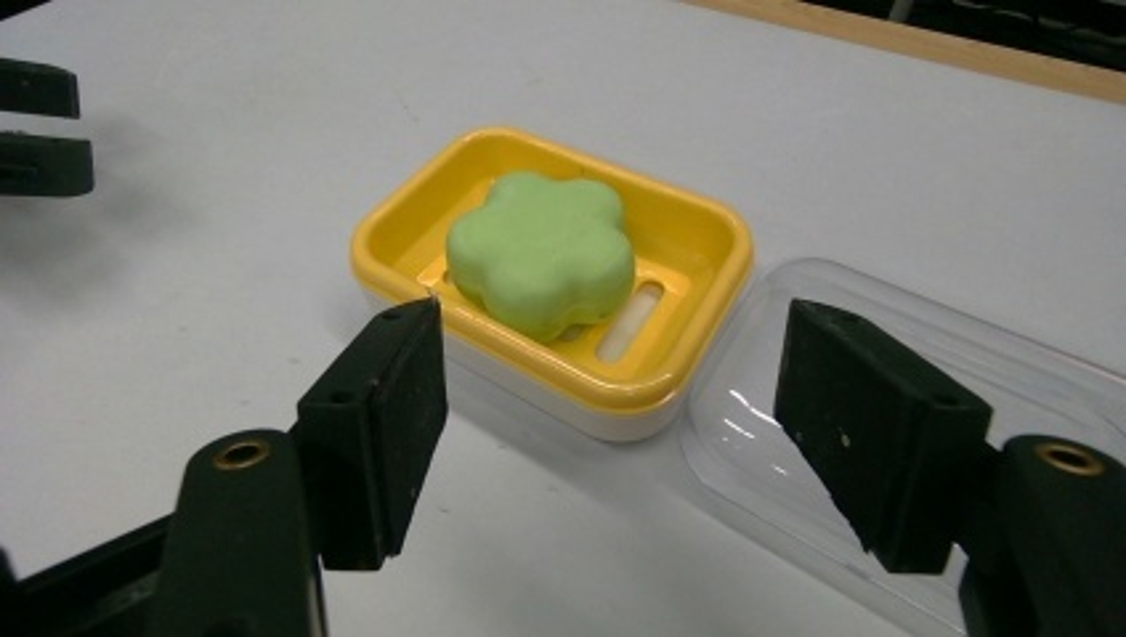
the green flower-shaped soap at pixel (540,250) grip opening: 6.2 cm
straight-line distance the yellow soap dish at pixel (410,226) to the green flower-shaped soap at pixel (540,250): 6.7 cm
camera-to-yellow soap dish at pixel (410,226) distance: 22.6 cm
